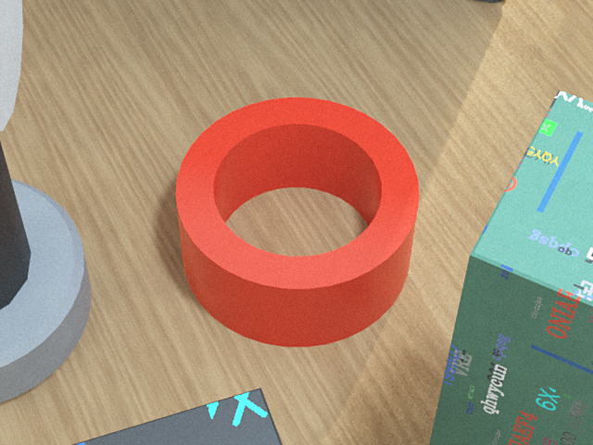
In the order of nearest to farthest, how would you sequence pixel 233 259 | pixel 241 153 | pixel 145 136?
1. pixel 233 259
2. pixel 241 153
3. pixel 145 136

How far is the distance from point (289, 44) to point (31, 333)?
0.237 metres

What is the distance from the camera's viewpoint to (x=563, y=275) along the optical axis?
0.335m

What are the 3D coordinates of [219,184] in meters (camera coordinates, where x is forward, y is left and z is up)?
(0.575, 0.036, 0.017)

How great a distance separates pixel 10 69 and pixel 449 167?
0.849ft

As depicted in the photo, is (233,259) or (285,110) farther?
(285,110)

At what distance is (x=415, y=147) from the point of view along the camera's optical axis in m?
0.637

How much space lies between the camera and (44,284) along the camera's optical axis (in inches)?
21.34

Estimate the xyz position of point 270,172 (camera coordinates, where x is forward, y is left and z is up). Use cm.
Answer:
(60.7, 1.3, 2.4)

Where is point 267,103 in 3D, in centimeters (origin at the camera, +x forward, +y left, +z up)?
(58.9, 1.4, 5.7)

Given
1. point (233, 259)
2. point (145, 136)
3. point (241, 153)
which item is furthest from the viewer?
point (145, 136)

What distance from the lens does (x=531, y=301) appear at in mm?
342

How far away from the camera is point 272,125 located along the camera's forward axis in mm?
581

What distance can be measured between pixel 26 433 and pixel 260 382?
104 mm

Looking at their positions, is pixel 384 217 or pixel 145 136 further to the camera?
pixel 145 136

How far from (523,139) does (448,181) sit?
0.049 metres

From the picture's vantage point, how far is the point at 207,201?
554mm

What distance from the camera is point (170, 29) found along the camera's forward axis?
686 millimetres

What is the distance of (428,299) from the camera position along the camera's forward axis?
0.581 meters

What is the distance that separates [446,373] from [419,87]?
297 mm

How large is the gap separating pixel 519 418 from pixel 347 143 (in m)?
0.220

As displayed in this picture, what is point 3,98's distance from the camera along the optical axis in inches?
17.12

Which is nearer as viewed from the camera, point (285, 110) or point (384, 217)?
point (384, 217)
